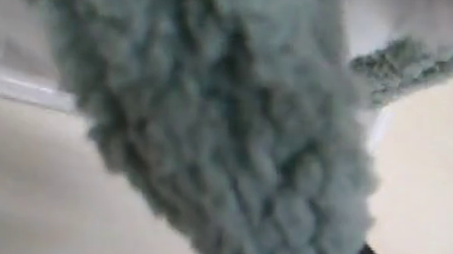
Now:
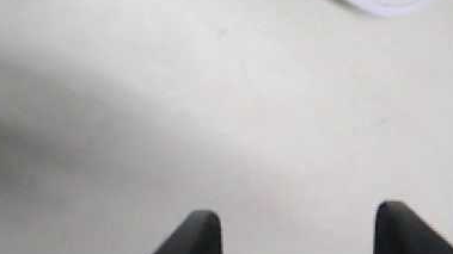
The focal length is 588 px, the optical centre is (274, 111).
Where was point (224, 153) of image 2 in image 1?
out of view
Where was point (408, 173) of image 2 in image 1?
out of view
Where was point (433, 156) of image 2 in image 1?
out of view
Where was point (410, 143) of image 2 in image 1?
out of view
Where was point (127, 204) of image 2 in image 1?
out of view
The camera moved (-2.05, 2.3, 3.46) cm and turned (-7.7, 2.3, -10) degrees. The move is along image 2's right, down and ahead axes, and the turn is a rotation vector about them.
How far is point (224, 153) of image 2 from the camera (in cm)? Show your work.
In image 1: out of view, so can't triangulate
Depth by eye ≈ 18.2 cm
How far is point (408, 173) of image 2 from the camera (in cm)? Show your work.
In image 1: out of view, so can't triangulate
Depth by eye ≈ 24.2 cm
